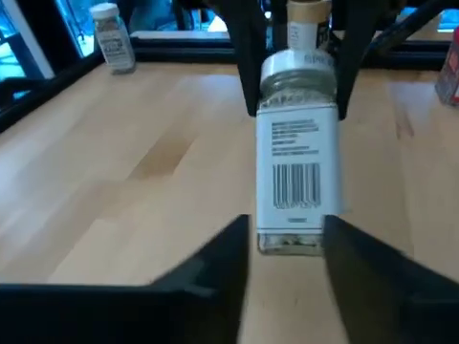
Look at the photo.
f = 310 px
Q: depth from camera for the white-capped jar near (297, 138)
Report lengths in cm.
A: It's 15.2 centimetres away.
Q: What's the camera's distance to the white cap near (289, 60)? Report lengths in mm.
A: The depth is 162 millimetres.
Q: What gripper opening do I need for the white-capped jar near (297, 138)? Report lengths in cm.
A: My estimate is 3.9 centimetres.
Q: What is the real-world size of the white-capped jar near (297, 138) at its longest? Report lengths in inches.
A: I'd guess 4.1 inches.
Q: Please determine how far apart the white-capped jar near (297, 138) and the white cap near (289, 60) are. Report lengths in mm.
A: Best guess: 43 millimetres.
